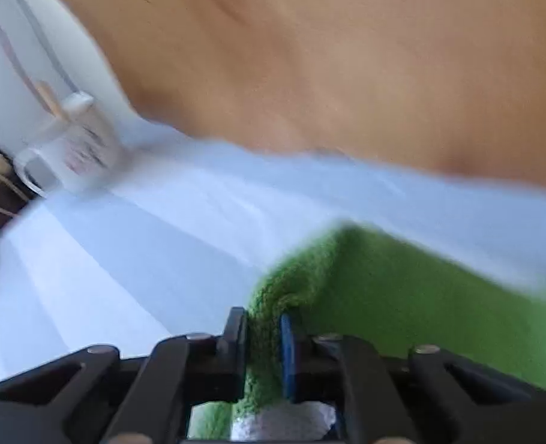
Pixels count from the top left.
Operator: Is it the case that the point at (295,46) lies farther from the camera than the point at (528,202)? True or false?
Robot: True.
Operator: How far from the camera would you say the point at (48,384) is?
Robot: About 68 millimetres.
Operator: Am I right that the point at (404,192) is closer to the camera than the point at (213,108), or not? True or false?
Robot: True.
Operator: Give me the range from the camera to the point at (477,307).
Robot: About 145 millimetres.
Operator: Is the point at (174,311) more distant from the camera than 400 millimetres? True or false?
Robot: False.
